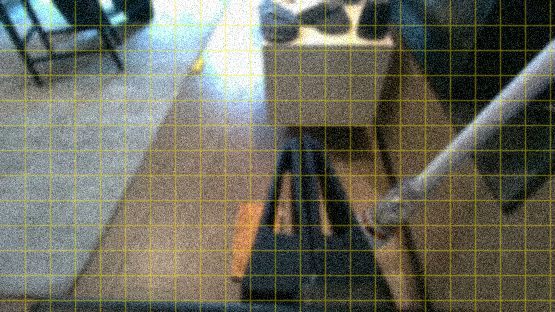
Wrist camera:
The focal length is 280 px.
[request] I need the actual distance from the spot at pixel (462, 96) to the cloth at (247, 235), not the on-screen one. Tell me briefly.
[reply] Approximately 25.9in.
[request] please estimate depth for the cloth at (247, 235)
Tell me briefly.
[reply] Estimated at 32.2in.
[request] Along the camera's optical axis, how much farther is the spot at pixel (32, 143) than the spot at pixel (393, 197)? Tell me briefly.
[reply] Approximately 22.3in.
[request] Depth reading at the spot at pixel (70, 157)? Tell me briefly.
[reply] Its depth is about 41.9in.
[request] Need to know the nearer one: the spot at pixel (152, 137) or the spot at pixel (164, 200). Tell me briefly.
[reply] The spot at pixel (164, 200) is the nearer one.
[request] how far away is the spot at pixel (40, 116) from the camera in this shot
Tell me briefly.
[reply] About 49.1in.
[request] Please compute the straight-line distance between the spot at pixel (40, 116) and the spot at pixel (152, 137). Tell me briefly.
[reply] Around 23.0in, point to point.
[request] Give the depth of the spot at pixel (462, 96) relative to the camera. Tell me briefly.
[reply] The spot at pixel (462, 96) sits about 23.8in away.
